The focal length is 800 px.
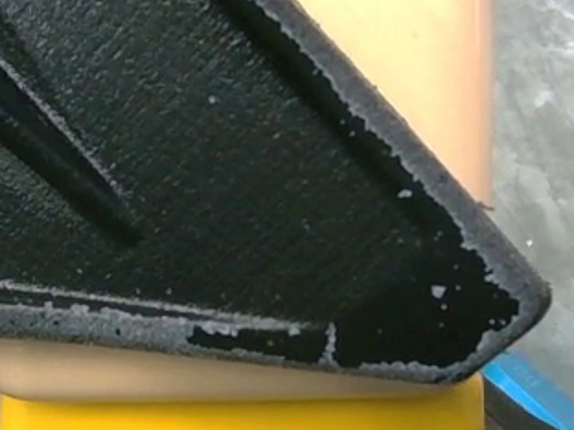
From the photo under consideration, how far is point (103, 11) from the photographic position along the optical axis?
2.57 inches

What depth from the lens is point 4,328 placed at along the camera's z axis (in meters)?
0.07

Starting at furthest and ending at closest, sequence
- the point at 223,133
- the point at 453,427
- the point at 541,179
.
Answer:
the point at 541,179, the point at 453,427, the point at 223,133

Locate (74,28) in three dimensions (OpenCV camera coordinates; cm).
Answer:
(-1.7, -1.5, 6.6)

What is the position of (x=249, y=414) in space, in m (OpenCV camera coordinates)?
(-0.004, 0.022, 0.086)

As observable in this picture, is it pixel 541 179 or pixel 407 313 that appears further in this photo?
pixel 541 179

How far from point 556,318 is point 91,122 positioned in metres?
0.29

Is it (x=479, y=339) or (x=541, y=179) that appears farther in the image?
(x=541, y=179)

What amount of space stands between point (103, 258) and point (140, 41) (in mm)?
19

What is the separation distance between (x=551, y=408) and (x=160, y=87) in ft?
0.92

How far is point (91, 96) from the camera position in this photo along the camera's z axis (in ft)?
0.22

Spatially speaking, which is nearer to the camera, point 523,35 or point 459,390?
point 459,390

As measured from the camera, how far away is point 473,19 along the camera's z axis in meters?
0.08

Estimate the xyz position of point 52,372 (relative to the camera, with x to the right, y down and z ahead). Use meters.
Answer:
(-0.025, 0.017, 0.083)

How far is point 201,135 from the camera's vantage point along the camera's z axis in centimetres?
6.6

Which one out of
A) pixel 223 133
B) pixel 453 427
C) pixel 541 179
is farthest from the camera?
pixel 541 179

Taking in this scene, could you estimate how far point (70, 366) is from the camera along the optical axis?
8.3 centimetres

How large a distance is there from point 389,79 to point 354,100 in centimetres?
1.8

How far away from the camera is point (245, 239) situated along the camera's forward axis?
0.07m

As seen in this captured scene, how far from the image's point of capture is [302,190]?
6.6 centimetres

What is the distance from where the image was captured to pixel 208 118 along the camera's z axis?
0.217ft
